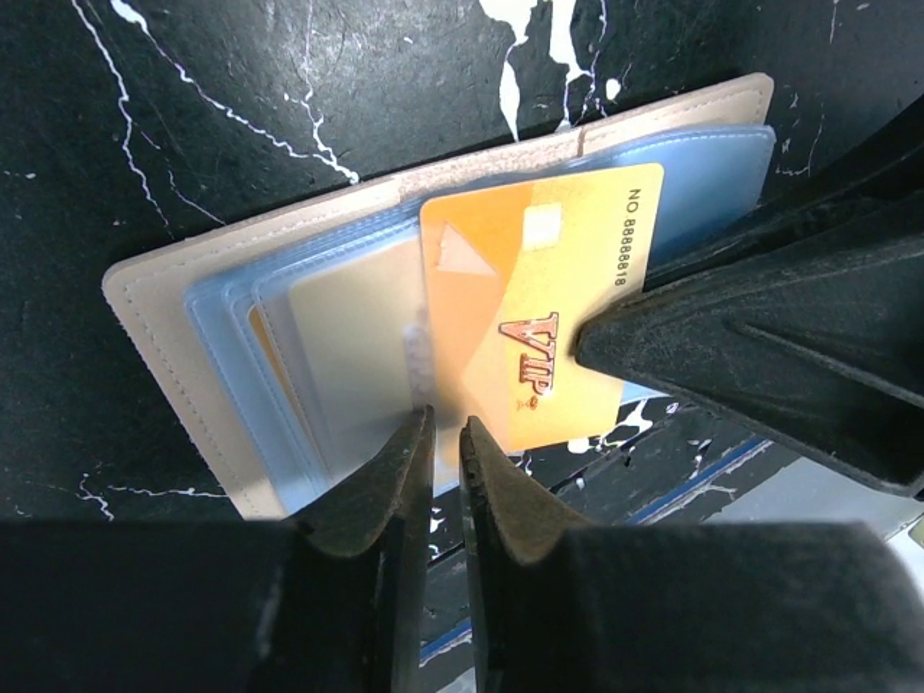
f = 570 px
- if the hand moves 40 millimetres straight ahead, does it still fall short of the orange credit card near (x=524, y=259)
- no
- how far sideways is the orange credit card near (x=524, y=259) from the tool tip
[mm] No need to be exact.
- right: 18 millimetres
